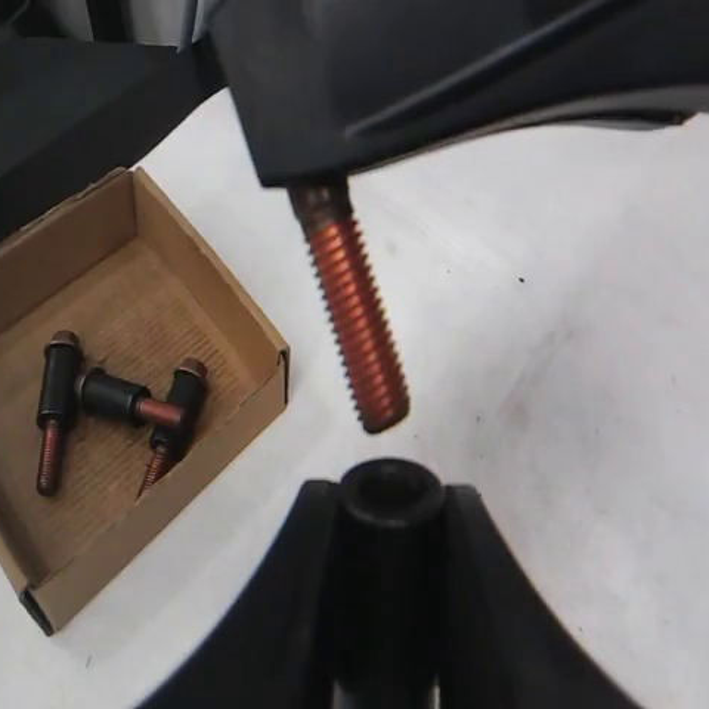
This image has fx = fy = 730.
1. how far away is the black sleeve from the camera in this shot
4 inches.
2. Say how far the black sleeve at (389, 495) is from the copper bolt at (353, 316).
1 inch.
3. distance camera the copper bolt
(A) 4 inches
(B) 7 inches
A
